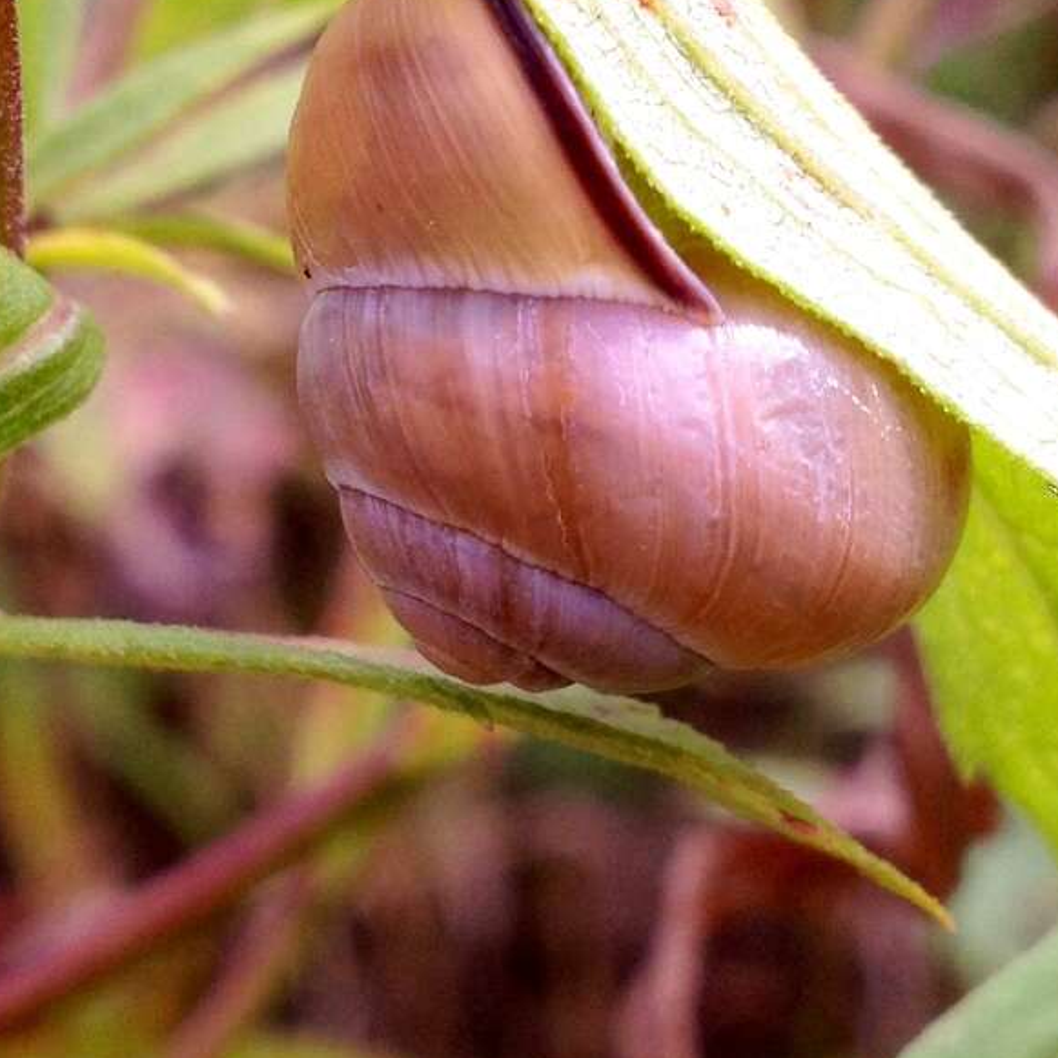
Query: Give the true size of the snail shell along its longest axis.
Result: 2.0cm
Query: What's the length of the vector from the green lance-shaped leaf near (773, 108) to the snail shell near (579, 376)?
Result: 1.2cm
